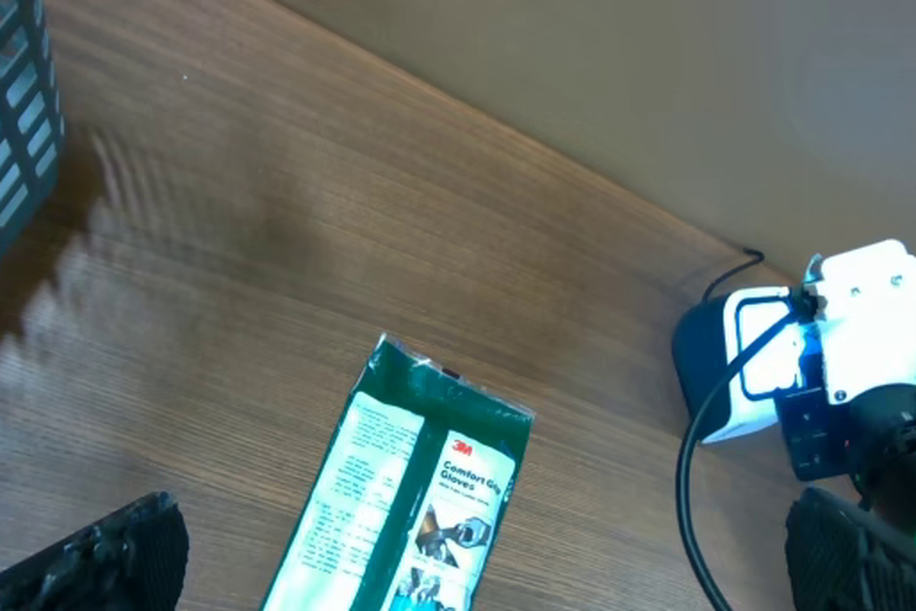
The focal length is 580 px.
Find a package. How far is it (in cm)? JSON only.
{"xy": [405, 508], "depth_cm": 39.2}
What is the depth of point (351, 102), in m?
0.496
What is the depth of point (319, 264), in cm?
43.7
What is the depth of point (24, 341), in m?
0.346
